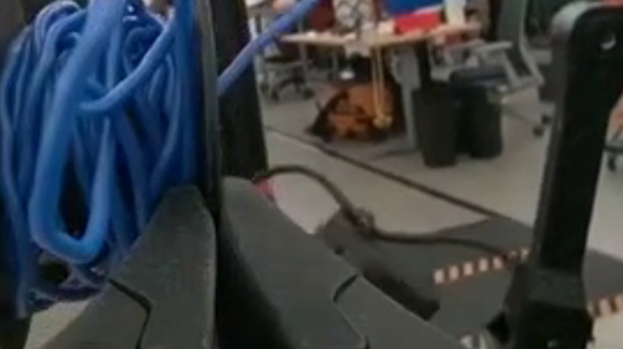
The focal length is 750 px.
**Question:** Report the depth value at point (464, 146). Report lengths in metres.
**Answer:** 4.72

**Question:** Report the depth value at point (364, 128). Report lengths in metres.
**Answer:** 5.24

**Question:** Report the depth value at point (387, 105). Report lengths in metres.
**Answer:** 5.07

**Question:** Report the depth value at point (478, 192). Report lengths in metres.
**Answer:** 4.10

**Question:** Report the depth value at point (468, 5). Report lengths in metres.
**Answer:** 4.97

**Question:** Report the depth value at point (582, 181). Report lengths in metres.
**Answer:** 0.74

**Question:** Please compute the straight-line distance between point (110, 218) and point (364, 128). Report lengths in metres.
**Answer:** 5.15

